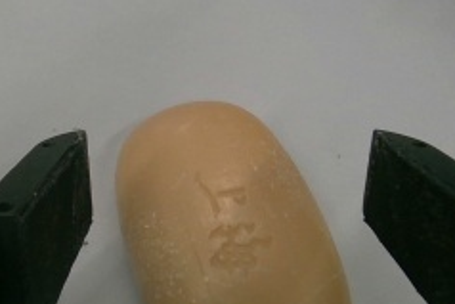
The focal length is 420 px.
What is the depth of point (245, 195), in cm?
11.9
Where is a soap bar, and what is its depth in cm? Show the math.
Pixel: (238, 268)
Edge pixels: (136, 273), (320, 214)
Apparent size = √((320 − 136)² + (273 − 214)²) = 193 px
True size ≈ 5.5 cm
Distance = focal length × true size / apparent size = 420 × 5.5 / 193 = 12.0 cm
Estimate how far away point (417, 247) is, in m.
0.08
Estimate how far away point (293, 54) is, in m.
0.18
